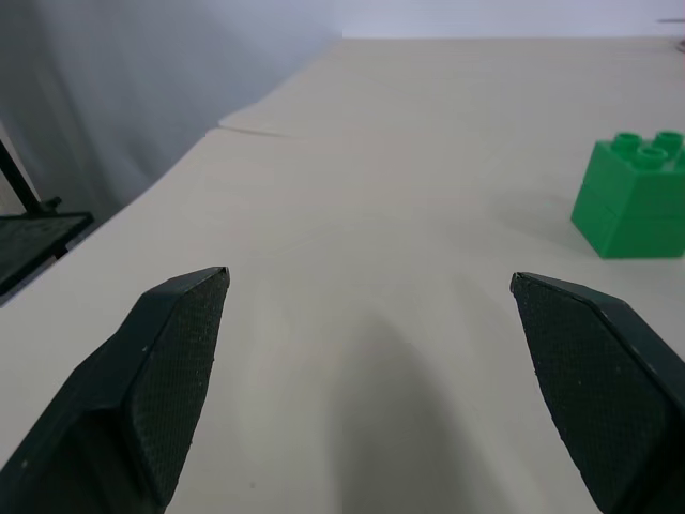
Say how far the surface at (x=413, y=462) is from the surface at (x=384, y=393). I'd say 24 millimetres.
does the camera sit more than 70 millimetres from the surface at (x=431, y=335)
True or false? true
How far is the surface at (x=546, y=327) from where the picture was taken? 88 millimetres, roughly.
